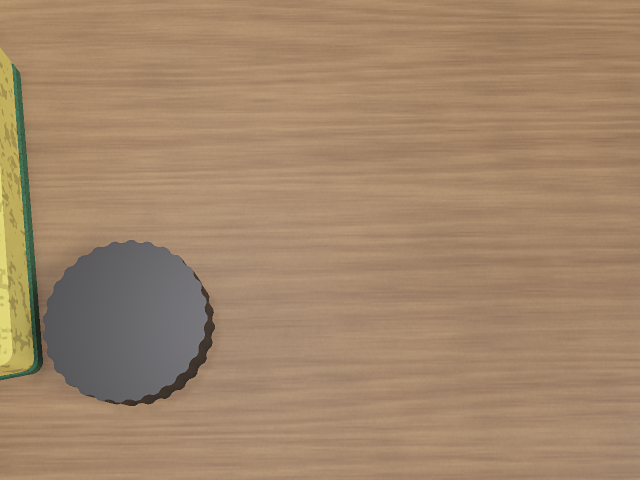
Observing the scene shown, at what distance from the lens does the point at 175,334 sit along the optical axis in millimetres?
198

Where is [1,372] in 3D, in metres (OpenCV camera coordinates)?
(-0.090, 0.037, 0.197)

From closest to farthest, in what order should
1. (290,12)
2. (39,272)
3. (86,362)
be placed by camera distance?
(86,362) → (39,272) → (290,12)

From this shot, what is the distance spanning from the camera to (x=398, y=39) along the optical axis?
243 millimetres

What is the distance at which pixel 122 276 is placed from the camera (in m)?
0.20

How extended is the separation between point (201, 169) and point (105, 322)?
0.196 feet

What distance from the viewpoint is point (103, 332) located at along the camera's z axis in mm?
198

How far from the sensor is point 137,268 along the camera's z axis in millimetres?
203

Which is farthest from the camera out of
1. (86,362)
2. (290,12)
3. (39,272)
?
(290,12)

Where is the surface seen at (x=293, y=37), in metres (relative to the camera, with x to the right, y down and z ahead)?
(-0.009, -0.071, 0.243)

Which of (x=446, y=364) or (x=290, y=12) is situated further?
(x=290, y=12)

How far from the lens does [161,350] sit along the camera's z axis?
19.6 centimetres

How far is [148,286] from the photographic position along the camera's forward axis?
0.20 m

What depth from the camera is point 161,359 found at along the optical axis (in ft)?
0.64

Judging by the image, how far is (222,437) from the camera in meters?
0.20

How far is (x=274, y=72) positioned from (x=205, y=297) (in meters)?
0.08

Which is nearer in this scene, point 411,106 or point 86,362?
point 86,362

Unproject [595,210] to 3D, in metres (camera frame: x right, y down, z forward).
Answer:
(0.089, -0.010, 0.225)

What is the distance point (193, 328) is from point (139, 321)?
0.02 m

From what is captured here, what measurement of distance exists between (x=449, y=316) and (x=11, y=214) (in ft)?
0.44

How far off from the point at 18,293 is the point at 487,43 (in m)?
0.17

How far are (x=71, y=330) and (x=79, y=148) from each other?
65mm

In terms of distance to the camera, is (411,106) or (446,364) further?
(411,106)
